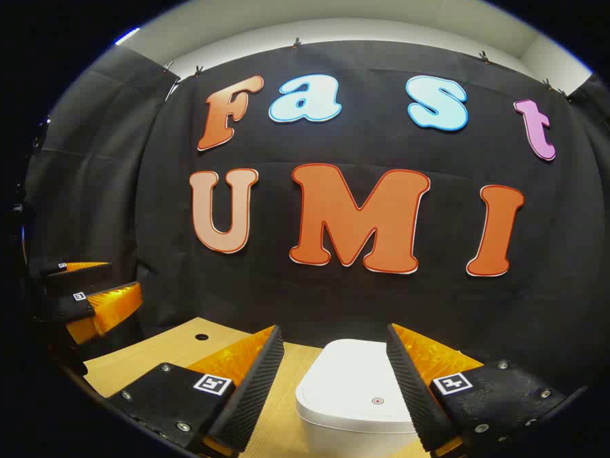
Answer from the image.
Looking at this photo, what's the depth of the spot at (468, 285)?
44.8 cm.
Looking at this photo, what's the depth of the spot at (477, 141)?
38.9 cm.
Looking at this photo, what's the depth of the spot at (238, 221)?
65.9 cm.
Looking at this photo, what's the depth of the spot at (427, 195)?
46.2 cm.
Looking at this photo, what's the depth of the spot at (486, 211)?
40.7 cm.
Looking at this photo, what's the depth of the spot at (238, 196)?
64.5 cm.
